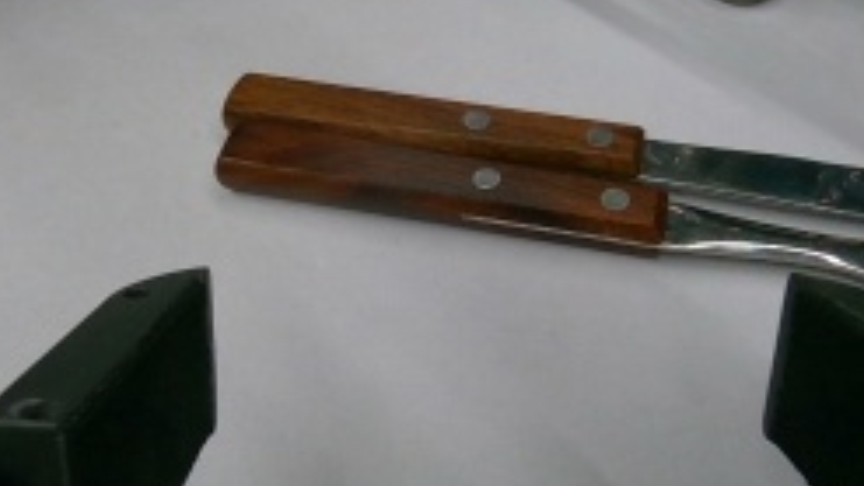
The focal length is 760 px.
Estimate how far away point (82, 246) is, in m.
0.169
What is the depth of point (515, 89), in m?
0.190
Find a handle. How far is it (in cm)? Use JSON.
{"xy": [459, 127], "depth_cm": 16.8}
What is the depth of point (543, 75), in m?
0.193
